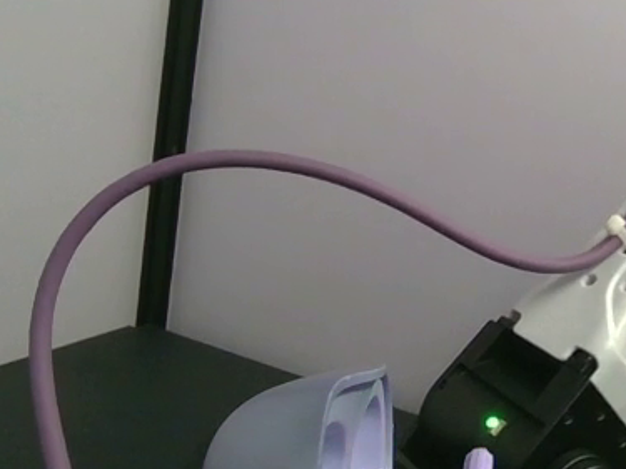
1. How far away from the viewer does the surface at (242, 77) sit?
96.7 cm
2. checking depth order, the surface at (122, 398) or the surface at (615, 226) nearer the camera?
The surface at (615, 226)
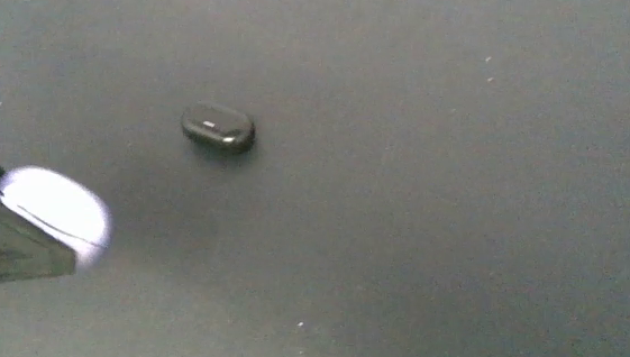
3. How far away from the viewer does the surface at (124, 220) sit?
37.4 cm
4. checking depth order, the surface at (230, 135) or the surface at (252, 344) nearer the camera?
The surface at (252, 344)
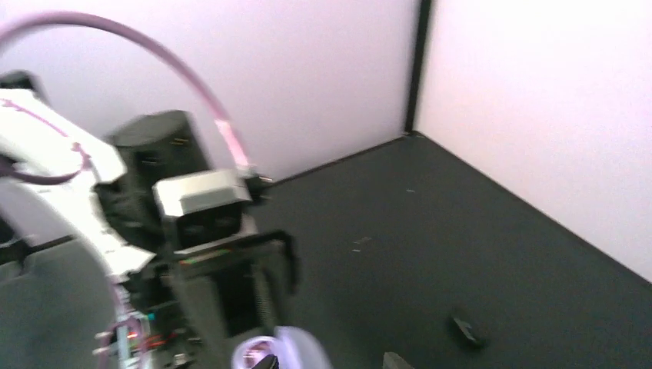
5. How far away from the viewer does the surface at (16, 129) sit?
31.7 cm
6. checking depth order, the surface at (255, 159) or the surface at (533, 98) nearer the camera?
The surface at (533, 98)
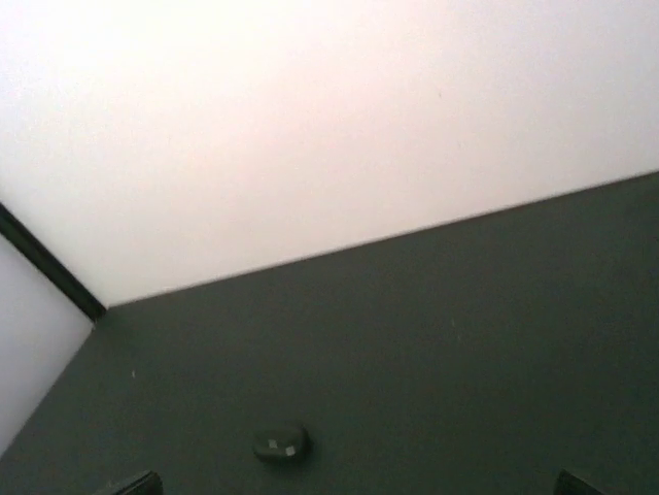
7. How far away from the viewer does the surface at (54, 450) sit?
65.4 cm
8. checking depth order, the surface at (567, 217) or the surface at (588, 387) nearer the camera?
The surface at (588, 387)
